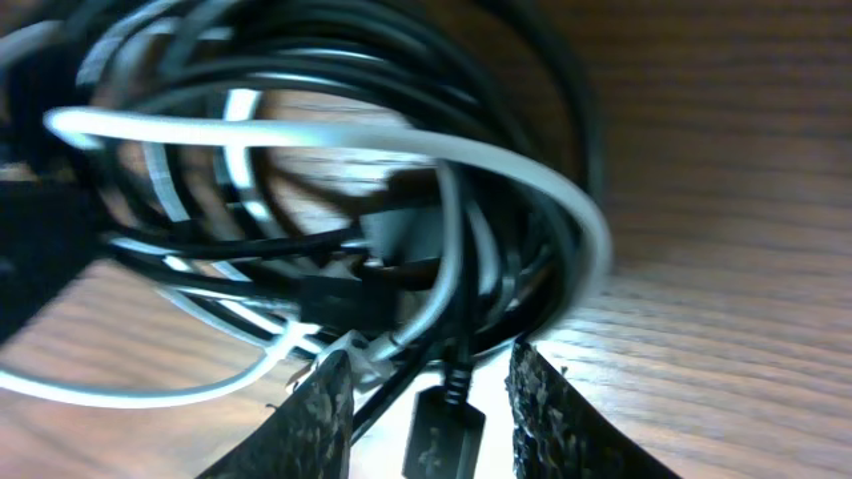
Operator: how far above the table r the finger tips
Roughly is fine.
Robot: 2 cm
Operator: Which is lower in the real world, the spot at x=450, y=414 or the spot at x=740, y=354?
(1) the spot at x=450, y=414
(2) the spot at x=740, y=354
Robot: 2
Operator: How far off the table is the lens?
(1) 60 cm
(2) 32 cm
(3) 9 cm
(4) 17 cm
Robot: 3
